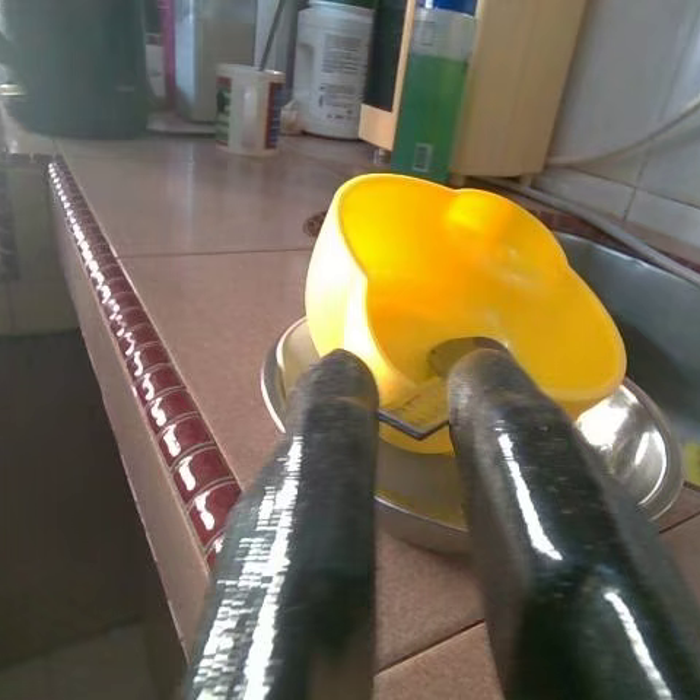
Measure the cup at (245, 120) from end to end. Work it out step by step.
Actual size ≈ 9.4 cm
Edge pixels: (243, 153), (251, 66)
Size in pixels = √((251 - 243)² + (153 - 66)²) = 87 px
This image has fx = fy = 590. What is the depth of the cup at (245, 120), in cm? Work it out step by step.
Depth = focal length · actual size / size in pixels = 590 · 9.4 / 87 = 63.7 cm
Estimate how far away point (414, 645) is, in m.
0.151
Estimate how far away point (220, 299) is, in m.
0.322
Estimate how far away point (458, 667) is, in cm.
14.7
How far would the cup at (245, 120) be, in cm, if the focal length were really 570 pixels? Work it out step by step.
Depth = focal length · actual size / size in pixels = 570 · 9.4 / 87 = 61.6 cm
